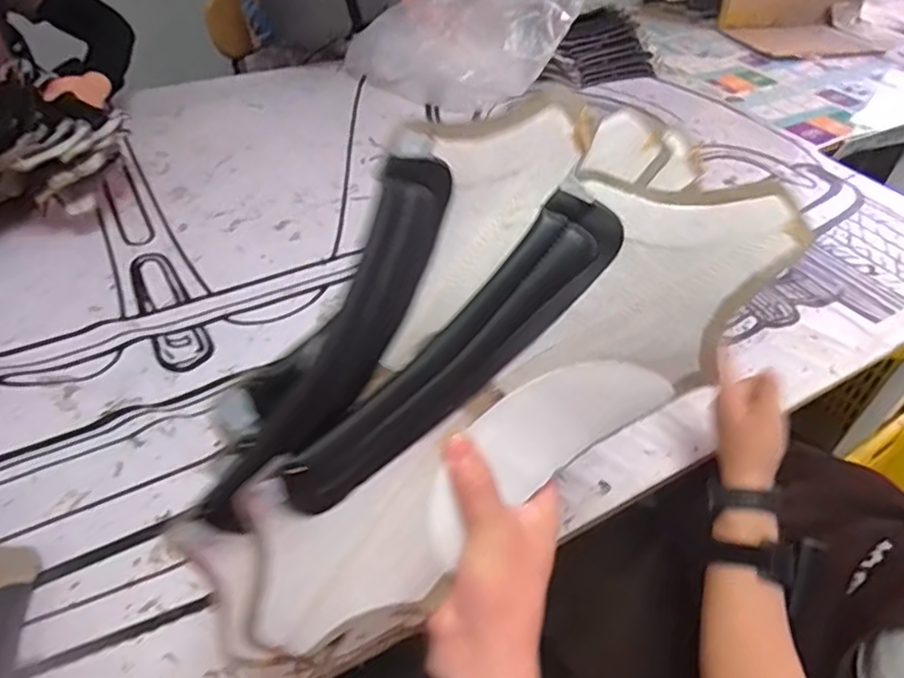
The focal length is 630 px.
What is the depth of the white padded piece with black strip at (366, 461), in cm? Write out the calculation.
Endpoints: (222, 643), (787, 191)
True span ≈ 40.0 cm
Apparent span = √((787 - 222)² + (643 - 191)²) = 724 px
Distance from the camera = focal length · true span / apparent span = 630 · 40.0 / 724 = 34.8 cm
